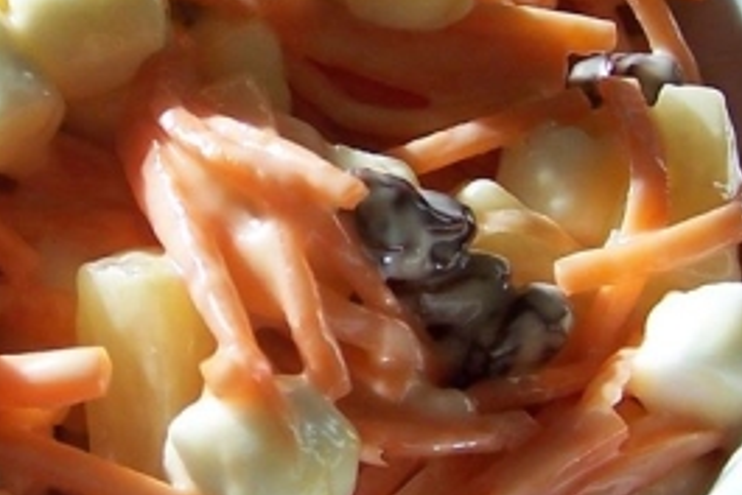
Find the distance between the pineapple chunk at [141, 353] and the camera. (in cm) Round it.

25 cm

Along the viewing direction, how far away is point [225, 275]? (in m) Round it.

0.25 m

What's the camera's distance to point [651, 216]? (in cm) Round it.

27 cm

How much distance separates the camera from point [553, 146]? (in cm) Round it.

28 cm

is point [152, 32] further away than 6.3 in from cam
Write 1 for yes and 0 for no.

1

